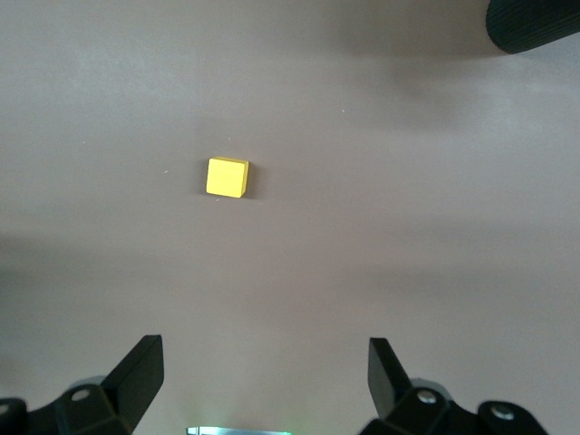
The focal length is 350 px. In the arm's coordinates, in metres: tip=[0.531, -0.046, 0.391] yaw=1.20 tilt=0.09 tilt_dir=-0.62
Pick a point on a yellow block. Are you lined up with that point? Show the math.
Yellow block: at (227, 172)
Spot straight below the gripper: (288, 205)
Gap right in the picture ≈ -0.084 m
Gap up in the picture ≈ 0.055 m
Picture right, in the arm's axes = (cos(yaw), sin(yaw)) = (cos(1.20), sin(1.20)) = (0.362, 0.932)
Picture up, in the arm's axes = (-sin(yaw), cos(yaw)) = (-0.932, 0.362)
Move = gap right × picture right + gap up × picture up = -0.084 × (0.362, 0.932) + 0.055 × (-0.932, 0.362) = (-0.082, -0.058) m
Target = tip + move = (0.531, -0.046) + (-0.082, -0.058) = (0.449, -0.104) m
Distance to move = √((-0.082)² + (-0.058)²) = 0.100 m
Lined up (within 0.02 m)? 0.100 ≥ 0.02, so no
